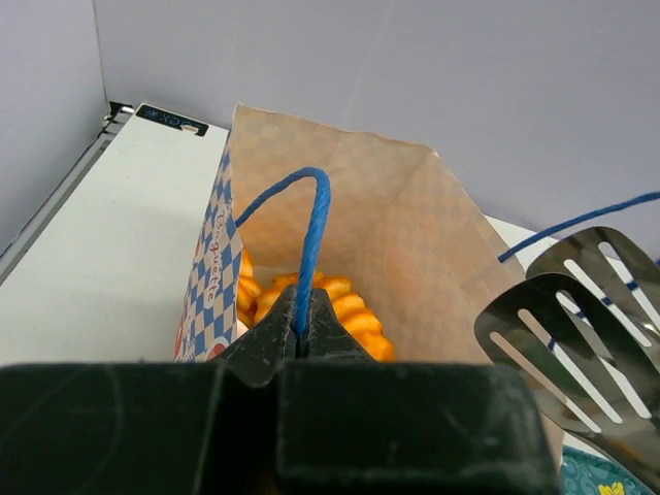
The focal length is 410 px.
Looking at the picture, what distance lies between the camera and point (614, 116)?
59.5 cm

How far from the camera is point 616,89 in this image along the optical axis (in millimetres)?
567

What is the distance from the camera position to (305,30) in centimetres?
55.6

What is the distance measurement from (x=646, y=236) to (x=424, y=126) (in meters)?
0.498

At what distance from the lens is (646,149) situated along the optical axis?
0.628m

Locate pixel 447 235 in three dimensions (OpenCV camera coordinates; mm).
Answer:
(99, -13, 321)

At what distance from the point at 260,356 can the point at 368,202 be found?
291 mm

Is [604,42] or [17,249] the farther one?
[604,42]

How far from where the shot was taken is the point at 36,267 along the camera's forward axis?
0.446 metres

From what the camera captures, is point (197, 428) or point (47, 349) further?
point (47, 349)

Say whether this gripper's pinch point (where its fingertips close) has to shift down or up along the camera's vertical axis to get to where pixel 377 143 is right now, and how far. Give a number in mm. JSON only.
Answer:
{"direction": "up", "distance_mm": 99}

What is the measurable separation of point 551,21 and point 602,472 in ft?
1.889

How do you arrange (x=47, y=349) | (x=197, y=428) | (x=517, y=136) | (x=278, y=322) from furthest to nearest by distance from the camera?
(x=517, y=136) → (x=47, y=349) → (x=278, y=322) → (x=197, y=428)

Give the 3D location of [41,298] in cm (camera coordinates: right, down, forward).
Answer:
(-30.0, 5.0, 42.8)

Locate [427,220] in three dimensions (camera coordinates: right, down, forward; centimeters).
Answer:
(8.8, -2.6, 33.8)

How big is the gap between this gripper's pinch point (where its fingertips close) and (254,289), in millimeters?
218

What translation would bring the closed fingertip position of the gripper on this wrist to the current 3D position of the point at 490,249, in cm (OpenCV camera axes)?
(12.5, -1.8, 13.7)

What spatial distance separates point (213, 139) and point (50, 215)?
0.863 feet

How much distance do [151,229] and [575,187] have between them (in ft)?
2.264

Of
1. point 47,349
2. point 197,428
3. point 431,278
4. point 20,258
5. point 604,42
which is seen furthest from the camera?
point 604,42

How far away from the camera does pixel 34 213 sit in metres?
0.528

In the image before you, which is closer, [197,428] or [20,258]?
[197,428]

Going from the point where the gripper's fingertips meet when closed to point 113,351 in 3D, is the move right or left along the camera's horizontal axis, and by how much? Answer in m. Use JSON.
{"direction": "left", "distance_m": 0.212}

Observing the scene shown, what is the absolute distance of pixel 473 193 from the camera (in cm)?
73.7

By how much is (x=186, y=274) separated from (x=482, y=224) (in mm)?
352

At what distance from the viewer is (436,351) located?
317mm

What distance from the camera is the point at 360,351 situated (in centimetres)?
8.9
